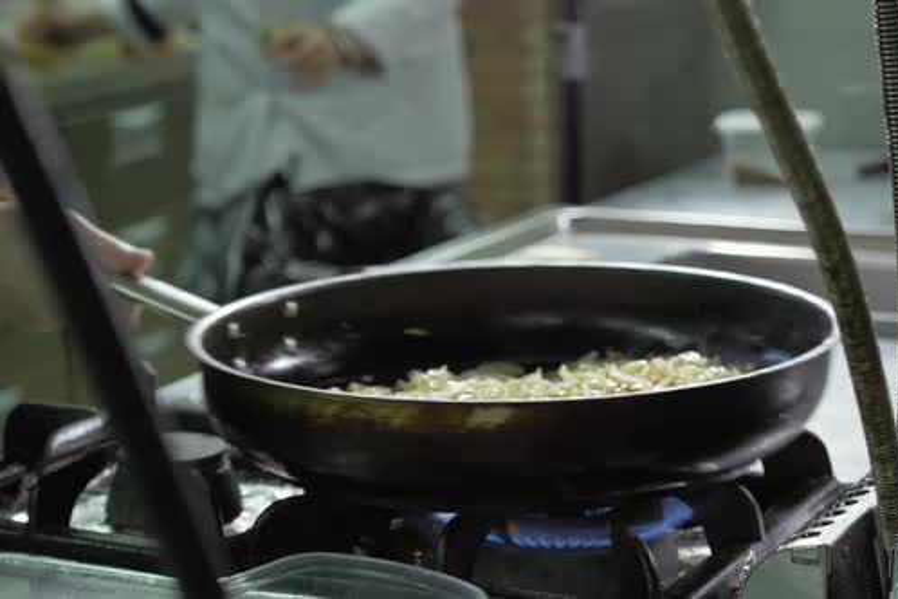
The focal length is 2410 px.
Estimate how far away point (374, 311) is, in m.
1.383
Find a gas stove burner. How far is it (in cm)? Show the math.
Position in the image: (585, 527)
Endpoints: (440, 524), (693, 515)
Size in the image = sqrt((693 - 440)^2 + (524 - 515)^2) = 253 px
True size: about 12.2 cm
Depth = focal length * true size / size in the image = 2410 * 12.2 / 253 = 116.2 cm
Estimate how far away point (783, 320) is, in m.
1.318
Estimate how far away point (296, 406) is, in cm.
114.5
